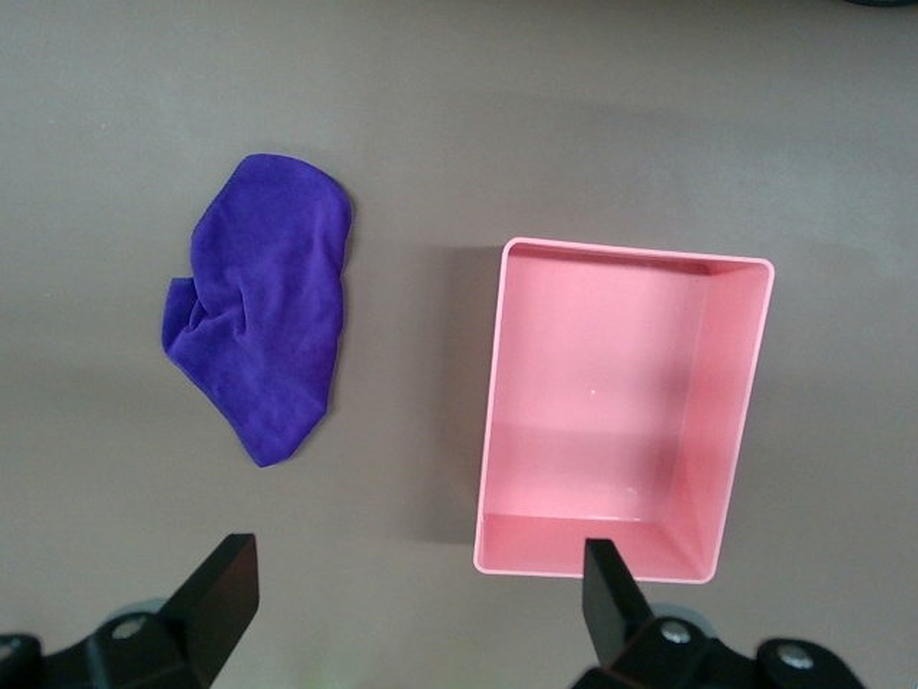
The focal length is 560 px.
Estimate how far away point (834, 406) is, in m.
0.618
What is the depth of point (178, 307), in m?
0.569
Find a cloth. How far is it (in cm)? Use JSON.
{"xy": [253, 326], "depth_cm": 55.9}
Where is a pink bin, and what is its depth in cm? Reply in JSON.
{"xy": [626, 348], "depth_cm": 59.2}
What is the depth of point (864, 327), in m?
0.600
